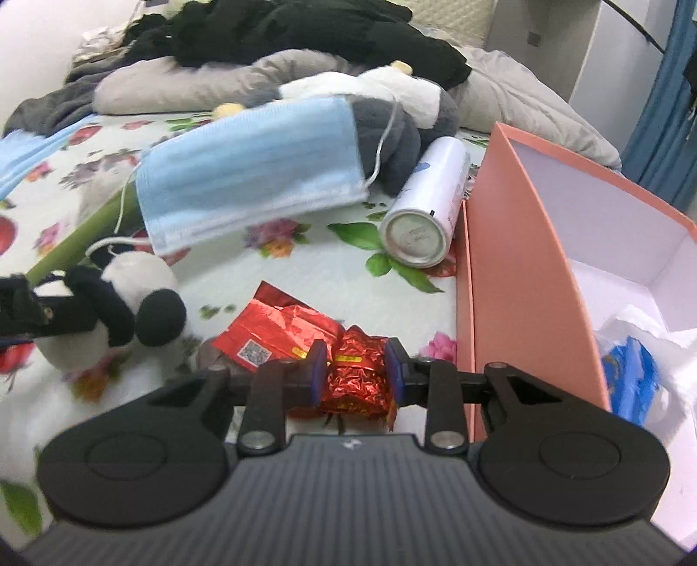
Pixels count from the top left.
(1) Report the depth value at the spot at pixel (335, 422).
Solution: Close to 7 inches.
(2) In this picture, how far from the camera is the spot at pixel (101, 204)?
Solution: Close to 9 inches.
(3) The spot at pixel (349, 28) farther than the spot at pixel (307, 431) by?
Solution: Approximately 10 inches.
